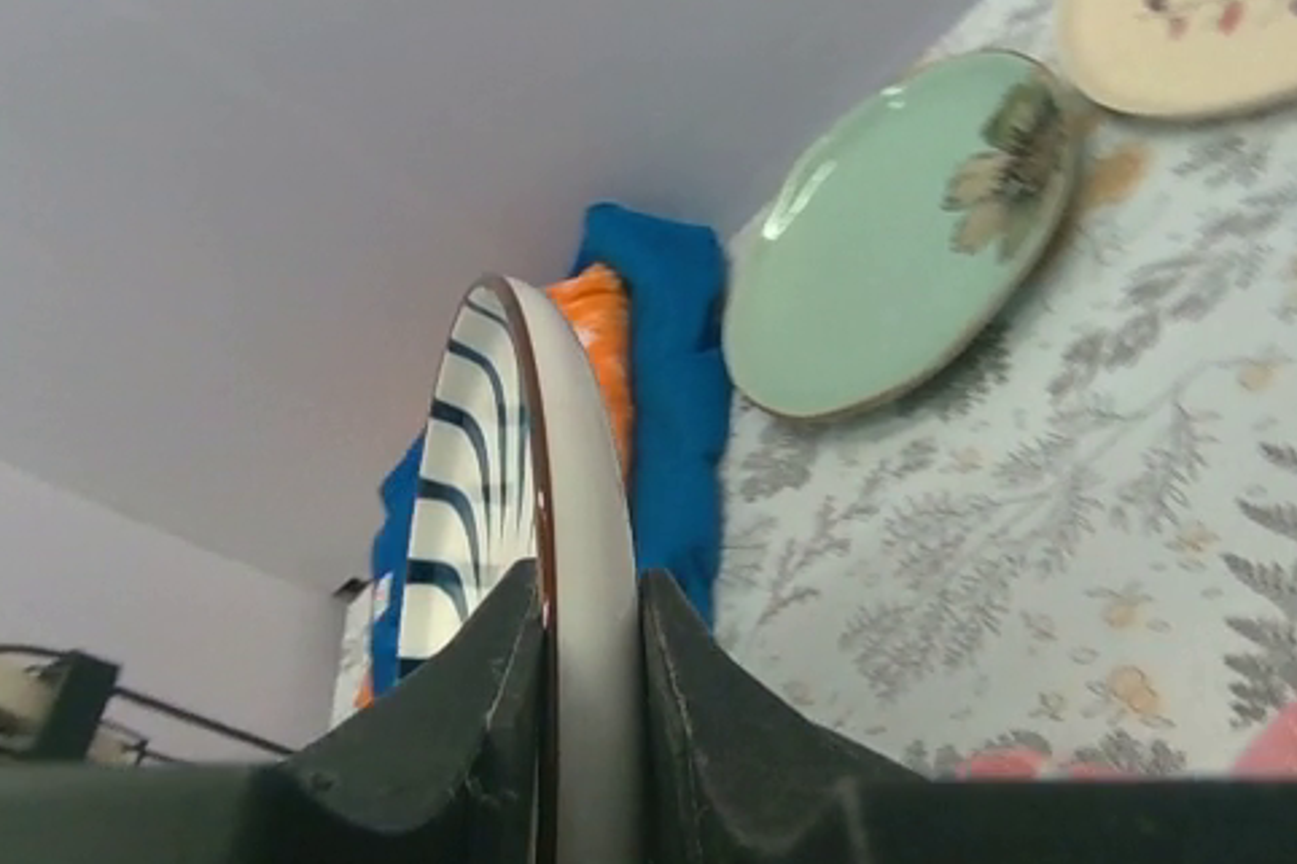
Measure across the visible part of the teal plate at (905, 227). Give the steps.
Physical size ~ 19.5 cm
Edge pixels: (742, 392), (1056, 78)
Size in pixels = sqrt((1056 - 742)**2 + (392 - 78)**2) = 444 px
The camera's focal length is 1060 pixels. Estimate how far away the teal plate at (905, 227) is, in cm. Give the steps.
Depth = focal length * physical size / size in pixels = 1060 * 19.5 / 444 = 46.6 cm
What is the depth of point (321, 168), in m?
0.640
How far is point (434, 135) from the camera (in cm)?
62.6
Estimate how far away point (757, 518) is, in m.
0.508
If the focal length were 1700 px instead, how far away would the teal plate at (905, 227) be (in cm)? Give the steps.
Depth = focal length * physical size / size in pixels = 1700 * 19.5 / 444 = 74.7 cm
